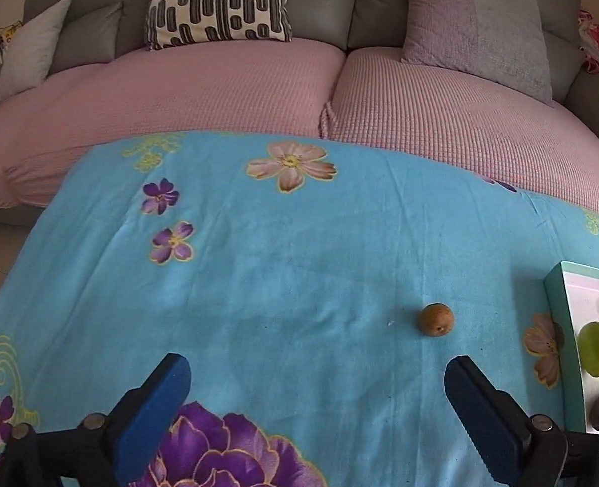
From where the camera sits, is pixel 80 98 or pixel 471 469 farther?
pixel 80 98

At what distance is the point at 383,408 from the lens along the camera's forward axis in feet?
0.559

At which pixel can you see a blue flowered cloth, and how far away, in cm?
(290, 274), 23.1 cm

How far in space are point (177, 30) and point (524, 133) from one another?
77.7cm

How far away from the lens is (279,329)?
205 millimetres

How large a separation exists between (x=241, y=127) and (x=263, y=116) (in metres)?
0.036

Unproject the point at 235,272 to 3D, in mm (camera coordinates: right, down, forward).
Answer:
(-49, 22, 230)

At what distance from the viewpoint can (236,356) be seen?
0.627 ft

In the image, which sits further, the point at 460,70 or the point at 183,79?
the point at 460,70

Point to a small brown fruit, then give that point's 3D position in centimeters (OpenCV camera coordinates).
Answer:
[436,319], at (9.5, 5.2, 19.3)

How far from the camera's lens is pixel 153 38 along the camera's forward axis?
0.596 meters

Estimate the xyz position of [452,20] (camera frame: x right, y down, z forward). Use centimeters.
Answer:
(33.0, -51.2, 49.4)

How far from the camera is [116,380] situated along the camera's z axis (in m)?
0.171

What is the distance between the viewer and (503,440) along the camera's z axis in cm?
5.8

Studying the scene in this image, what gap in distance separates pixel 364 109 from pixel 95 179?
376 millimetres

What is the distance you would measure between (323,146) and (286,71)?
279mm

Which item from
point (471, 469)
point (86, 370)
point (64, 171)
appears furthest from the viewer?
point (64, 171)

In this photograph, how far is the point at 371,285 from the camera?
8.95 inches

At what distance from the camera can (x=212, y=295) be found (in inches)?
8.61
